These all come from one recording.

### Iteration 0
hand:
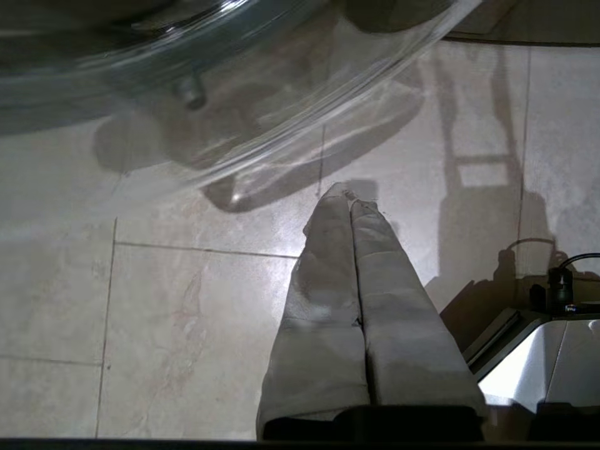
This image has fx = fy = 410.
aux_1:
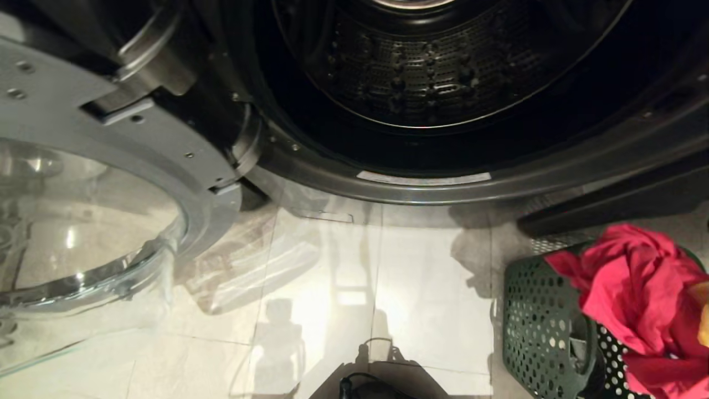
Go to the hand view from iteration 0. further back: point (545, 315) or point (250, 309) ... point (250, 309)

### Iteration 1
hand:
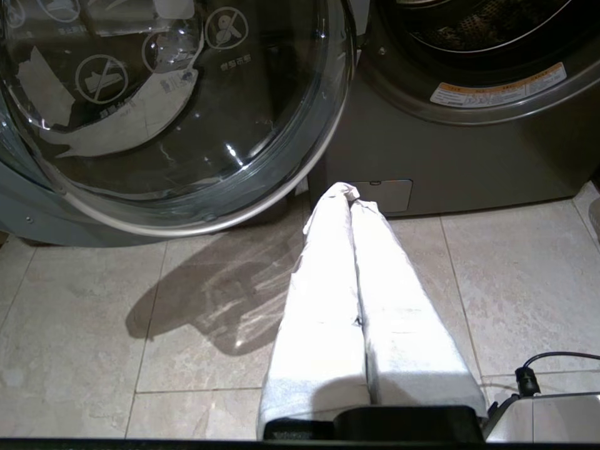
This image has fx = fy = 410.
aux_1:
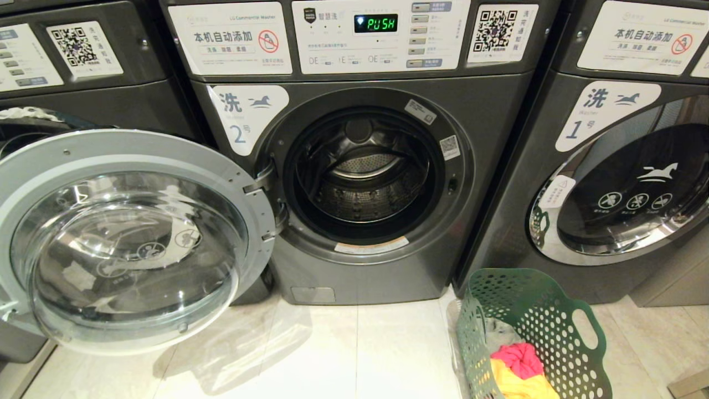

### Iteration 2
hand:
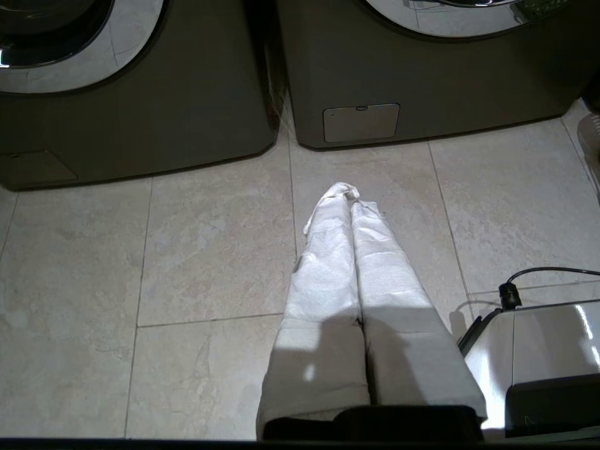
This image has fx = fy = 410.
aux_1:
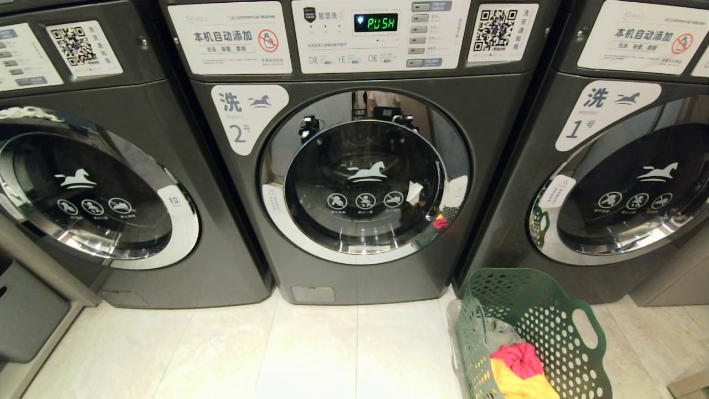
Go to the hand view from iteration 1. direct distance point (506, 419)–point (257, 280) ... 58.7 centimetres
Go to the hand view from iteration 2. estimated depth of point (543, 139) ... 96.9 centimetres
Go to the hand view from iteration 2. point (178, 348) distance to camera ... 83.4 centimetres
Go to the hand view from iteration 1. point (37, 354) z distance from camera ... 89.4 centimetres
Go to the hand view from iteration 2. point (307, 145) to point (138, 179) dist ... 42.8 centimetres
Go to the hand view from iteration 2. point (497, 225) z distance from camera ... 88.2 centimetres
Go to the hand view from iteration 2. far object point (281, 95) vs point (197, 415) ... point (281, 95)
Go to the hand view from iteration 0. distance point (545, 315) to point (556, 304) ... 3.3 centimetres
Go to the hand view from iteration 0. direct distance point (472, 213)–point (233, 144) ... 42.2 centimetres
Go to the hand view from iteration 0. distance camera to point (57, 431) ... 70.0 centimetres
